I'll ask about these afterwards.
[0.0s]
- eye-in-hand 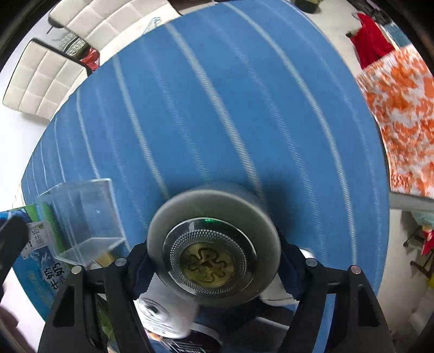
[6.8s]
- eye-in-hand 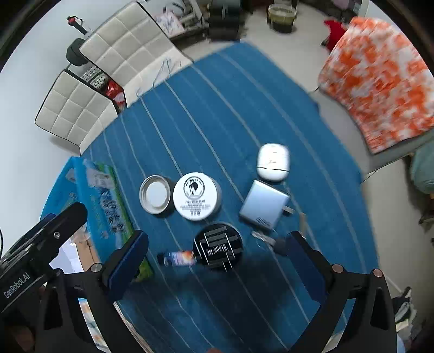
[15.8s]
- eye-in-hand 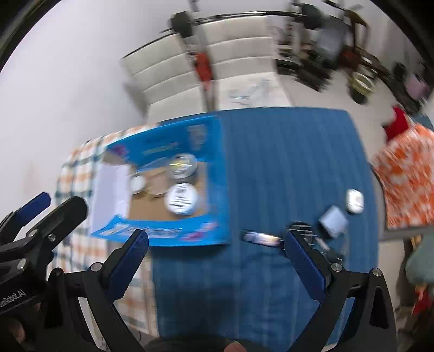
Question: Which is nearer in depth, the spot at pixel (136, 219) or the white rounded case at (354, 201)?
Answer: white rounded case at (354, 201)

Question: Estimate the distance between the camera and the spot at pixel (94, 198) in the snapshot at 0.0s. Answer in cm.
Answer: 13.8

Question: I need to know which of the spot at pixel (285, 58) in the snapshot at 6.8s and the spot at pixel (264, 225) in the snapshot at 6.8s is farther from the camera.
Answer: spot at pixel (285, 58) in the snapshot at 6.8s

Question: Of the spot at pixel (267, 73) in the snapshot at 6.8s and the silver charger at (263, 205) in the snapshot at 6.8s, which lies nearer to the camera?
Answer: silver charger at (263, 205) in the snapshot at 6.8s

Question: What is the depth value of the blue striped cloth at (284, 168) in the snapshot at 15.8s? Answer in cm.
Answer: 37.3

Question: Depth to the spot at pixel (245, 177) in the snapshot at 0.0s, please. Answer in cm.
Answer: 11.3

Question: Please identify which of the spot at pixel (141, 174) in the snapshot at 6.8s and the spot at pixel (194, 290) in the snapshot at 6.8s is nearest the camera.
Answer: spot at pixel (194, 290) in the snapshot at 6.8s

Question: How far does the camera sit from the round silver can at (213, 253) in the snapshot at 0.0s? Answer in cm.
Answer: 6.9

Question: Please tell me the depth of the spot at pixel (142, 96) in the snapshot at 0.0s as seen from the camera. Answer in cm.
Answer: 11.8

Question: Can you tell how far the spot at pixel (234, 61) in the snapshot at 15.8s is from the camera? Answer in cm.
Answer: 80.0

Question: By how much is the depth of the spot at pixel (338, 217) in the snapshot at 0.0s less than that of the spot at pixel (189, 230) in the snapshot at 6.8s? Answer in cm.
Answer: 17.1

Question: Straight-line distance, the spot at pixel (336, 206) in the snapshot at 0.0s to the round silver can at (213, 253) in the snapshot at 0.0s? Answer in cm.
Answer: 10.2

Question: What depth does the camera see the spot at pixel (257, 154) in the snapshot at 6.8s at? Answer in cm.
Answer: 25.6

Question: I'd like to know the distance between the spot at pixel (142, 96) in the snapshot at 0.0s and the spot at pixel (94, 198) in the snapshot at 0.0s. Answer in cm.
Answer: 11.0

